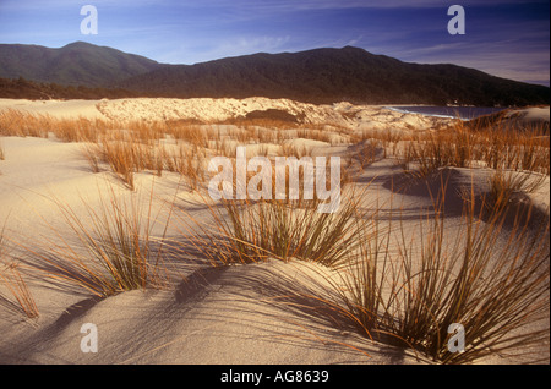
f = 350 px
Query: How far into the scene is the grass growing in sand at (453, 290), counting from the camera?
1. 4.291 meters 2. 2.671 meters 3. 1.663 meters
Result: 3
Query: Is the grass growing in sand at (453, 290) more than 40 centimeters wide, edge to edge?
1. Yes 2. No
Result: 1
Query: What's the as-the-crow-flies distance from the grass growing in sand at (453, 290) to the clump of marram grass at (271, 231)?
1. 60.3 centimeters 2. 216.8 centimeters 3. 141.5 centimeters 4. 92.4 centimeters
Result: 4
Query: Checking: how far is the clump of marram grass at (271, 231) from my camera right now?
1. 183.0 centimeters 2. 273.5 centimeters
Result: 1
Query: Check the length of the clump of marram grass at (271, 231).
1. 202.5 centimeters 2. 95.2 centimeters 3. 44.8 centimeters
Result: 2
